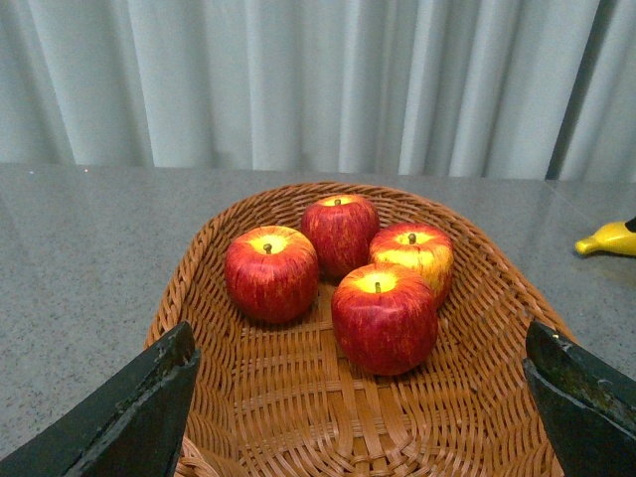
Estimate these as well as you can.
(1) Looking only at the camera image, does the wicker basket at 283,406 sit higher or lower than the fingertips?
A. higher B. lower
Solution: B. lower
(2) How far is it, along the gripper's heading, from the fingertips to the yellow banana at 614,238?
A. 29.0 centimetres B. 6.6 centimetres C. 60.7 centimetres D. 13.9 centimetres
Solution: A. 29.0 centimetres
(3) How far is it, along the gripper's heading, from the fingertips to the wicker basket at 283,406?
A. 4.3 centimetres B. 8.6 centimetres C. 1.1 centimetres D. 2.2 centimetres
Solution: B. 8.6 centimetres
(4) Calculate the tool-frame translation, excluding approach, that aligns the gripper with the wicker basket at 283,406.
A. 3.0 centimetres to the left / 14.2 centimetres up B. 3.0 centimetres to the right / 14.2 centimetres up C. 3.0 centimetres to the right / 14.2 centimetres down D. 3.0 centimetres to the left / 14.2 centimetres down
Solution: D. 3.0 centimetres to the left / 14.2 centimetres down
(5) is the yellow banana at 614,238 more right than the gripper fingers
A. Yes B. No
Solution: A. Yes
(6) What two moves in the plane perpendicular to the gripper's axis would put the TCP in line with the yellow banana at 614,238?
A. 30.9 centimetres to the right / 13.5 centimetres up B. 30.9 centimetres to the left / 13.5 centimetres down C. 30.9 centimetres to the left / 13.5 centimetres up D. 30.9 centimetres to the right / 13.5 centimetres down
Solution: D. 30.9 centimetres to the right / 13.5 centimetres down
